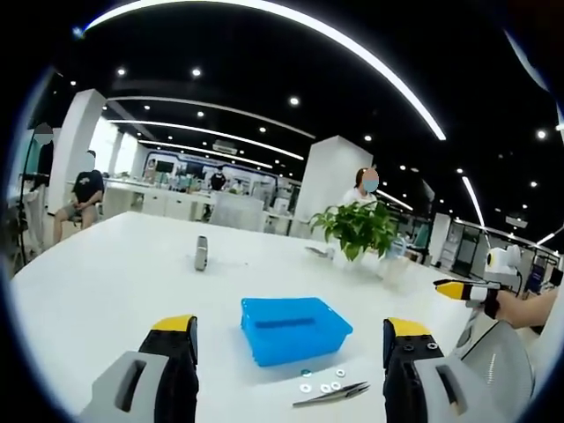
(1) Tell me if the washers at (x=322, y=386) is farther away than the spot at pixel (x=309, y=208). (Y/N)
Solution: N
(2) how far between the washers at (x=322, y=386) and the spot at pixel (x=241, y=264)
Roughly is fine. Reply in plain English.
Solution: The washers at (x=322, y=386) and the spot at pixel (x=241, y=264) are 0.5 meters apart.
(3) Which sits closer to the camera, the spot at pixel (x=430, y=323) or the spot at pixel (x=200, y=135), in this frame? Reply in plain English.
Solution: Comparing the spot at pixel (x=430, y=323) with the spot at pixel (x=200, y=135), the nearer to the camera is the spot at pixel (x=430, y=323).
